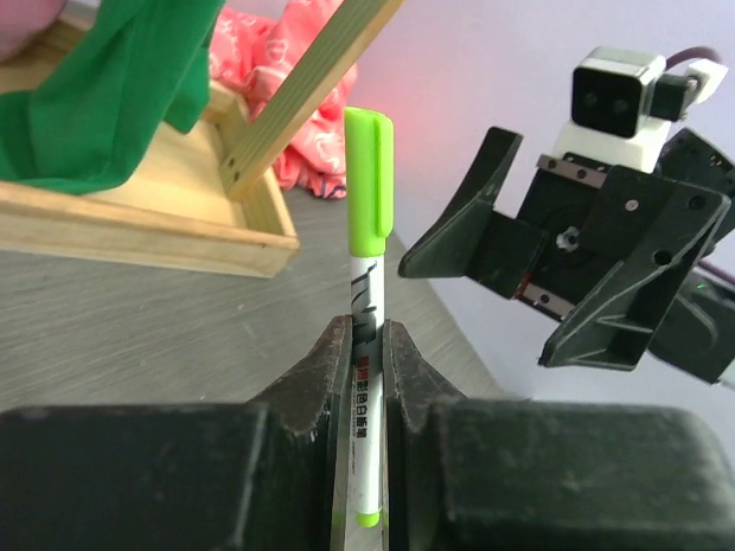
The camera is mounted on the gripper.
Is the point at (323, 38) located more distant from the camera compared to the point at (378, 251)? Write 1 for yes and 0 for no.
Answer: 1
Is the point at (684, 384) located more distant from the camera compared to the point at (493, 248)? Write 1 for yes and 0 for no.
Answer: 1
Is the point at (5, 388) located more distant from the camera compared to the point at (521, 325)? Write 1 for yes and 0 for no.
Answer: 0
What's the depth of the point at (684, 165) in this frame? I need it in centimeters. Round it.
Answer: about 30 cm
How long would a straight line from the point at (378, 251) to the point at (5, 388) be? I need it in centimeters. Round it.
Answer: about 27 cm
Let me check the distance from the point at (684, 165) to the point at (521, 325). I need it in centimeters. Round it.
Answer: about 46 cm
